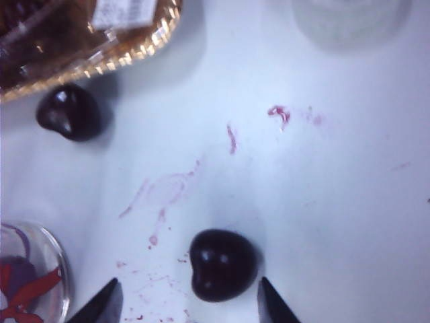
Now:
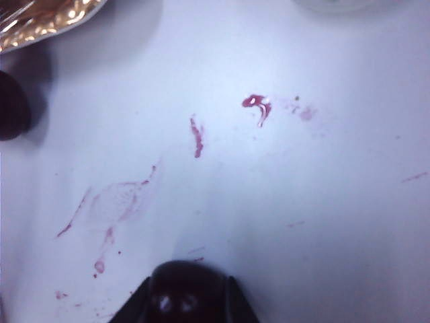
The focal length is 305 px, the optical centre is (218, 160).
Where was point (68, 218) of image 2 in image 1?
[128, 202]
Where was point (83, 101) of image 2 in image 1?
[143, 112]
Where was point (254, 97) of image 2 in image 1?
[276, 108]
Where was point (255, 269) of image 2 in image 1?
[278, 239]
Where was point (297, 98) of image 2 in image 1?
[310, 108]
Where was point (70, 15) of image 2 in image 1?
[141, 48]
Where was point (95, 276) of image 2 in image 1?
[149, 247]
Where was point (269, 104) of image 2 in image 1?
[288, 113]
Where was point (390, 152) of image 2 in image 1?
[381, 147]
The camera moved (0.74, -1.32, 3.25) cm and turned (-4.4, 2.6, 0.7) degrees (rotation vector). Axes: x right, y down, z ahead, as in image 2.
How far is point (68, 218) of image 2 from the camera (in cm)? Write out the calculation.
Match in image 1: (128, 202)
Lens distortion: small
With the camera's turn undone = (128, 202) rotated by (4.4, -2.6, -0.7) degrees = (114, 180)
Disparity in x = 114 - 68 = 46 px
Pixels from centre = 114 - 218 = -104 px
Depth = (focal length * move right - pixels from centre * move ahead) / disparity = (305 * 0.74 - (-104) * 3.25) / 46 = (225.7 - (-338)) / 46 = 563.7 / 46 = 12.3 cm
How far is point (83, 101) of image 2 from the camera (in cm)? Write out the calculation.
Match in image 1: (143, 112)
Lens distortion: small
With the camera's turn undone = (143, 112) rotated by (4.4, -2.6, -0.7) degrees = (126, 88)
Disparity in x = 126 - 83 = 43 px
Pixels from centre = 126 - 218 = -92 px
Depth = (focal length * move right - pixels from centre * move ahead) / disparity = (305 * 0.74 - (-92) * 3.25) / 43 = (225.7 - (-299)) / 43 = 524.7 / 43 = 12.2 cm
